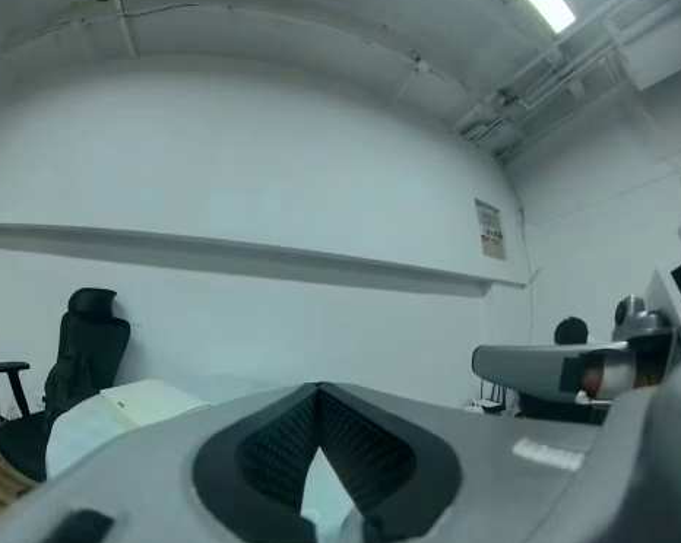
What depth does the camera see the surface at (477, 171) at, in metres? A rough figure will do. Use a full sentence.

Looking through the camera, the surface at (477, 171) is about 2.11 metres away.

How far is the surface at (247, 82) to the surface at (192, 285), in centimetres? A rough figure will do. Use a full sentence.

From the surface at (247, 82) to the surface at (192, 285) it is 153 centimetres.

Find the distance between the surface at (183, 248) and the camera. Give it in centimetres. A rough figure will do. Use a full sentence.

The camera sees the surface at (183, 248) at a depth of 108 centimetres.

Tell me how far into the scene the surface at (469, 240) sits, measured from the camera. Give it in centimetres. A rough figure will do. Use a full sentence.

The surface at (469, 240) sits 182 centimetres from the camera.

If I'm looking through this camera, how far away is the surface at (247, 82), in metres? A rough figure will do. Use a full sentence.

Relative to the camera, the surface at (247, 82) sits at a depth of 1.26 metres.

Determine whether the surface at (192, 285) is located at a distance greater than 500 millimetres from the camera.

Yes.

